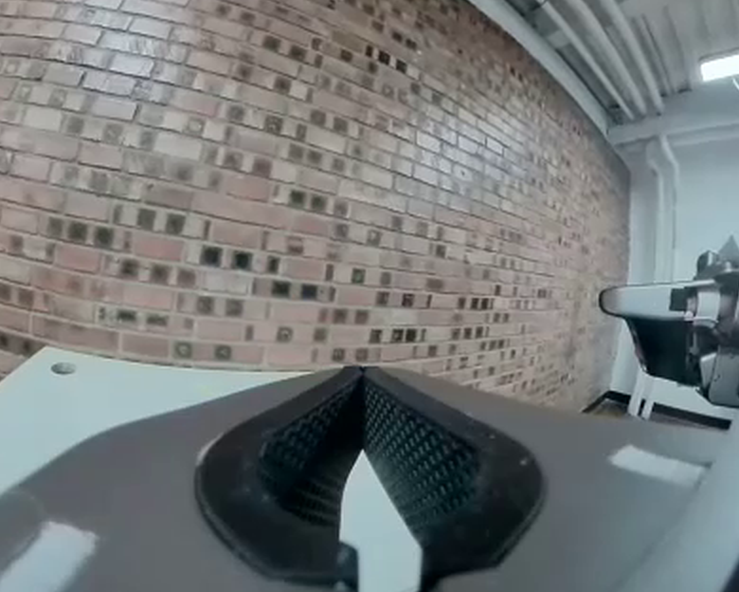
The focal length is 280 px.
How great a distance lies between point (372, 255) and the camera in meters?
0.852

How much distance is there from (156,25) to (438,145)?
3.119 ft

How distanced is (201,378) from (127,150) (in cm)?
56.8

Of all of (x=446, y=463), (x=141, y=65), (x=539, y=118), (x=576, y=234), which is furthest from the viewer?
(x=576, y=234)

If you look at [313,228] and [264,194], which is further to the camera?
[313,228]

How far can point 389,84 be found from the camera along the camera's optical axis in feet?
2.511

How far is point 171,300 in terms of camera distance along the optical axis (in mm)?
604

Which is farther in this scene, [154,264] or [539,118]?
[539,118]

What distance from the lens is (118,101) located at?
0.427 meters

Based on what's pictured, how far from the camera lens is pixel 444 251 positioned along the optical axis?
99.6 centimetres

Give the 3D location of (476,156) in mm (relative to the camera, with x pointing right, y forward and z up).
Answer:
(435, 1010, 538)

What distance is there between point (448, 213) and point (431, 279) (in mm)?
246

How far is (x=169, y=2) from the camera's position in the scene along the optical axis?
15.59 inches

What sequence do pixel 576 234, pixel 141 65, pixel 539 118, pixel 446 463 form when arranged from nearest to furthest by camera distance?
1. pixel 446 463
2. pixel 141 65
3. pixel 539 118
4. pixel 576 234

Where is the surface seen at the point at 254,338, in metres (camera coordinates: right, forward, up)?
(-0.297, 0.726, -0.118)

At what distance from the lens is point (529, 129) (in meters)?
1.183

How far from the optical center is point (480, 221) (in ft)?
3.503

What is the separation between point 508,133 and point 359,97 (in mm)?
781

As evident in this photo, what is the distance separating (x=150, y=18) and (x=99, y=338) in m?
0.822

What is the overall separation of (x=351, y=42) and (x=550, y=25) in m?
1.646

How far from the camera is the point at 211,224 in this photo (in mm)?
614

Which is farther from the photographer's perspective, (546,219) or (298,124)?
(546,219)

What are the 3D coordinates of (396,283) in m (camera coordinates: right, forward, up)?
(0.088, 0.915, 0.038)
